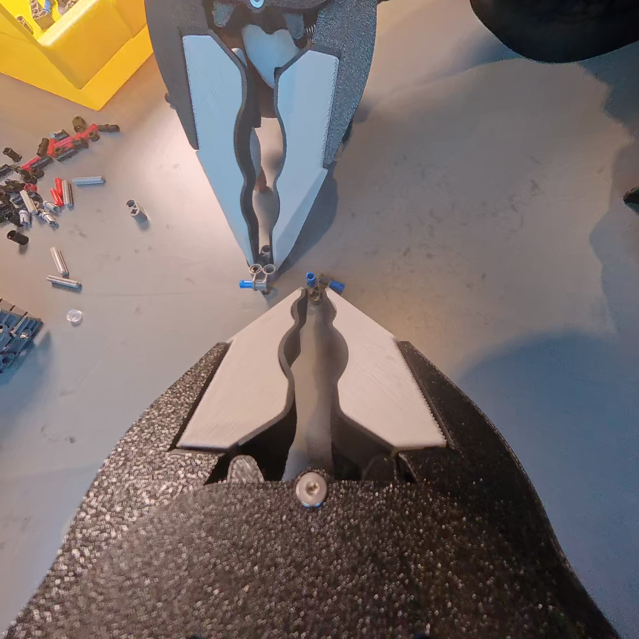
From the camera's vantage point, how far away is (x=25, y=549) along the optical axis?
0.141 meters

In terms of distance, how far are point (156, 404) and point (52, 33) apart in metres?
0.271

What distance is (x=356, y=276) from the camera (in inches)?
6.67

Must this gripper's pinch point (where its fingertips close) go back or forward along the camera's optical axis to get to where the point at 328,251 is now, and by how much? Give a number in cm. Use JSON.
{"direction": "forward", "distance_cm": 2.3}

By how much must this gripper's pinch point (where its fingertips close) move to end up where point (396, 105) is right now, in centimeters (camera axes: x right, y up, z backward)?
(5.9, 14.9, -5.2)

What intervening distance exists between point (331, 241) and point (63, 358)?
0.612 ft

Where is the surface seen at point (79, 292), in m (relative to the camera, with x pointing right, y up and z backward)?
(-0.164, 0.018, -0.183)

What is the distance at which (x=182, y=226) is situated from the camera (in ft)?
0.627

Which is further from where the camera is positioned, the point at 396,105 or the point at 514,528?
the point at 396,105

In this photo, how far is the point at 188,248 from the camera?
0.185m

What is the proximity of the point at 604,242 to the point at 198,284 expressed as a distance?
0.829 feet

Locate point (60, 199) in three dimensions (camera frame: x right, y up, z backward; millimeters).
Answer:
(-196, 91, -204)

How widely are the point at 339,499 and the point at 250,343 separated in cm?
5.9

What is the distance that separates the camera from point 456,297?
160 mm

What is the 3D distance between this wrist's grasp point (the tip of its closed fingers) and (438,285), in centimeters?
7.3

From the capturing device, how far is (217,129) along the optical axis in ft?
0.412

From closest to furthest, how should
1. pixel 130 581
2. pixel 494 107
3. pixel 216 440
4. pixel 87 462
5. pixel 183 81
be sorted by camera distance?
pixel 130 581 → pixel 216 440 → pixel 183 81 → pixel 87 462 → pixel 494 107

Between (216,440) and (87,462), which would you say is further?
(87,462)

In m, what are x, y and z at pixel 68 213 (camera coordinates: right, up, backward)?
(-0.190, 0.080, -0.202)

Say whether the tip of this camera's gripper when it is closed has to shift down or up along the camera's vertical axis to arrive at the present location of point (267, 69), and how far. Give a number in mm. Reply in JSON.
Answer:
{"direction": "up", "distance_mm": 109}

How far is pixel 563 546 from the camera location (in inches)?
4.82

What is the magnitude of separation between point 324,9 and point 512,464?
164mm

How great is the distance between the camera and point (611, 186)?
170 mm

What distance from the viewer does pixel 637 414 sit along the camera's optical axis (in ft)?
0.441

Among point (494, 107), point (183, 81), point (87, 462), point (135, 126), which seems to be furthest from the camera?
point (135, 126)

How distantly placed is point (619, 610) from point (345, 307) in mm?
174
